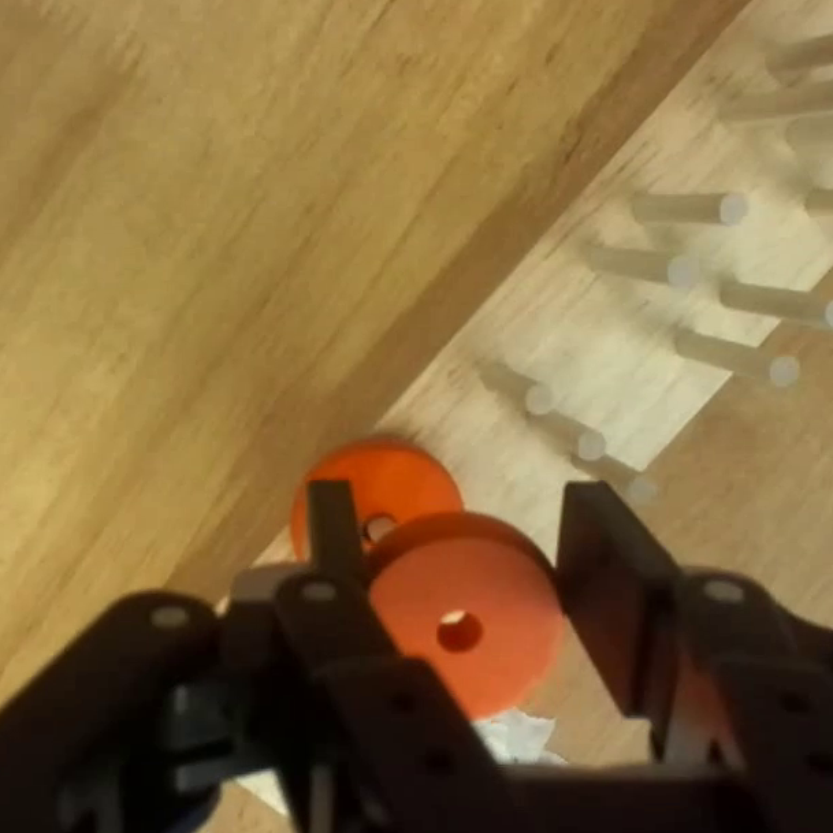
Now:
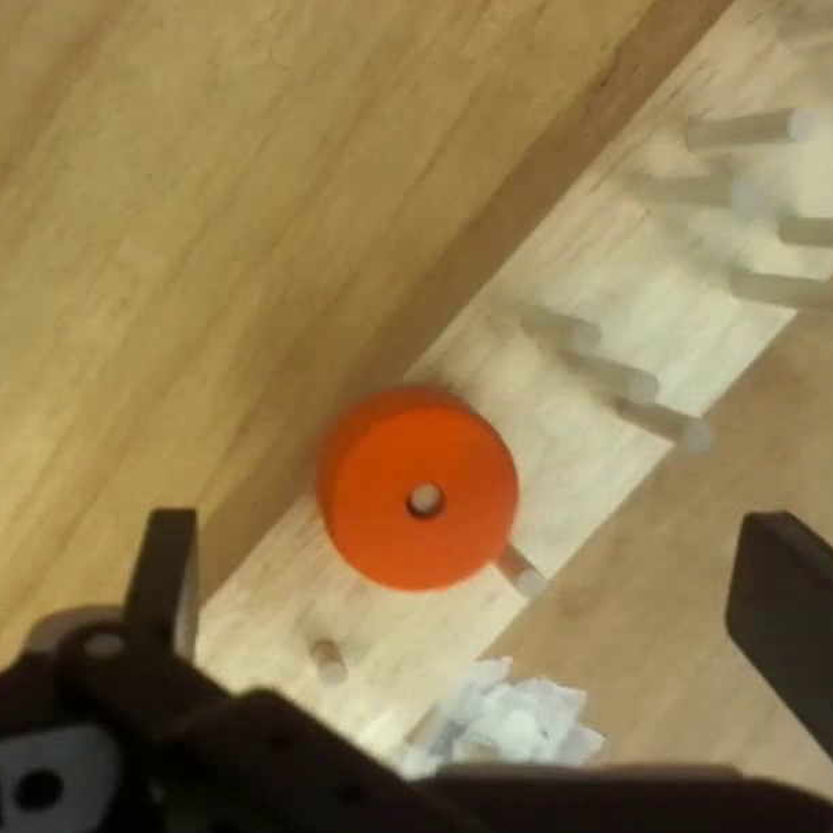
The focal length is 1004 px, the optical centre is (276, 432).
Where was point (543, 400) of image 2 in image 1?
[503, 449]
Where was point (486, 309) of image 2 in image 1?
[450, 364]
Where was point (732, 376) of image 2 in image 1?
[687, 427]
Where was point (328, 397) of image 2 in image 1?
[313, 444]
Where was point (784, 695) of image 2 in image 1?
on the gripper
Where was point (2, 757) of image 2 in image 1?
on the gripper
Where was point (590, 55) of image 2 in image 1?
[556, 131]
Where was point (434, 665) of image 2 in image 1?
hidden
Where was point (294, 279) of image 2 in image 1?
[281, 336]
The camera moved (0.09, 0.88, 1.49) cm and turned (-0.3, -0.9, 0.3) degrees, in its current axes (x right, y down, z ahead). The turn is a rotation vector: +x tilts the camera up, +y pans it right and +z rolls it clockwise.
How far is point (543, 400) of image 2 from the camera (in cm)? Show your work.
Match in image 1: (503, 449)
Lens distortion: small
Without the rotation = (503, 449) rotated by (0.3, 0.9, -0.3) degrees = (520, 443)
Shift in y = 443 - 400 = 43 px
Pixels from centre = 443 - 432 = 11 px
Depth = (focal length * move down - pixels from centre * move ahead) / shift = (1004 * 0.88 - 11 * 1.49) / 43 = (883.52 - 16.39) / 43 = 867.13 / 43 = 20.2 cm
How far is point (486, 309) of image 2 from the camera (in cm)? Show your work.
Match in image 1: (450, 364)
Lens distortion: small
Without the rotation = (450, 364) rotated by (0.3, 0.9, -0.3) degrees = (466, 358)
Shift in y = 358 - 309 = 49 px
Pixels from centre = 358 - 432 = -74 px
Depth = (focal length * move down - pixels from centre * move ahead) / shift = (1004 * 0.88 - (-74) * 1.49) / 49 = (883.52 - (-110.26)) / 49 = 993.78 / 49 = 20.3 cm
